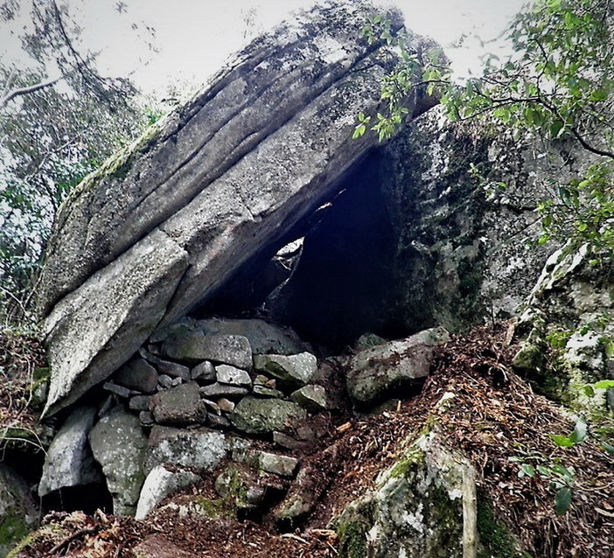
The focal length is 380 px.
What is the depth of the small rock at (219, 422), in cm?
477.3
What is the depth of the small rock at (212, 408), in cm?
486.7
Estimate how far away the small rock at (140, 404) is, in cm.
491.0
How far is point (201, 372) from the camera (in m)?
5.098
